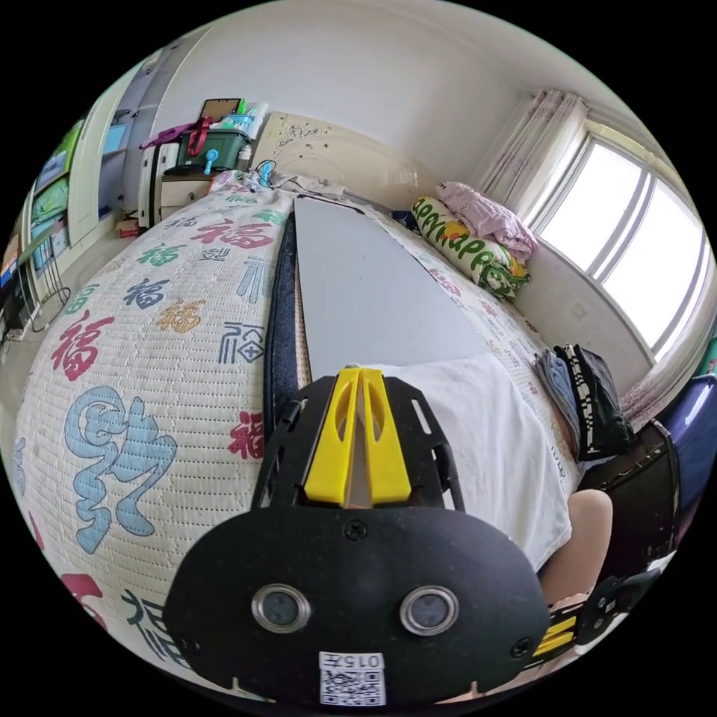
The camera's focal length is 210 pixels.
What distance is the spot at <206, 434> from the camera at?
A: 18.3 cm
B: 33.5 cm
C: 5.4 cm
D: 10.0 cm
A

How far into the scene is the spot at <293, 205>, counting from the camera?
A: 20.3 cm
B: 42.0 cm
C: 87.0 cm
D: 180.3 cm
C

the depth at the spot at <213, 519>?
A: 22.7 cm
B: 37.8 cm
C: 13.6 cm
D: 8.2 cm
C

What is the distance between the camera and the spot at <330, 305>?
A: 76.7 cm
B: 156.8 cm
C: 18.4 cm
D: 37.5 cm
D

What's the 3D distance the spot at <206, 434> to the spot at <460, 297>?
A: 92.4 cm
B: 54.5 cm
A

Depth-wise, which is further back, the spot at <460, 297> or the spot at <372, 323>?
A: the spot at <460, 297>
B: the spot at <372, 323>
A

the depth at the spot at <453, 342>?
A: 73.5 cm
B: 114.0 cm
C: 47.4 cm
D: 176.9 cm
C

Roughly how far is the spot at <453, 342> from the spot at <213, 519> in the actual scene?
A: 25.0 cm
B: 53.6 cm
B

